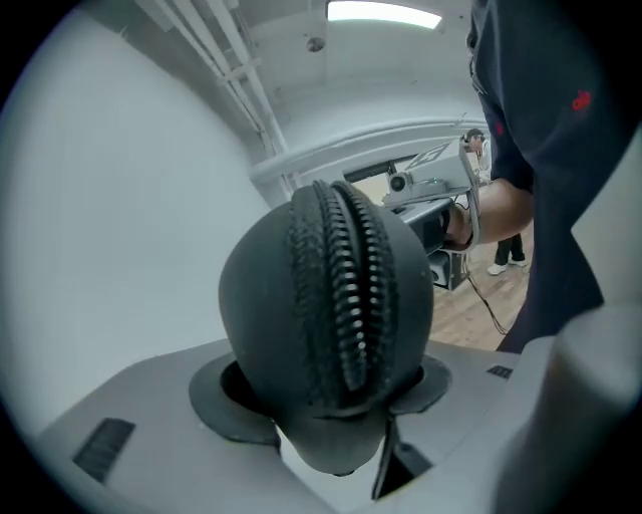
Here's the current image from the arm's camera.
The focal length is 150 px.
Prompt: Along the optical axis, what's the offset from the point at [251, 217] to the point at [334, 159]?
Response: Roughly 0.60 m.

Prompt: Along the optical axis, what's the offset from the point at [205, 301] to the point at [397, 156]?
Response: Roughly 1.61 m.

Prompt: Along the optical axis, what's the offset from the point at [222, 251] to the point at [262, 139]?
Response: Roughly 0.90 m.

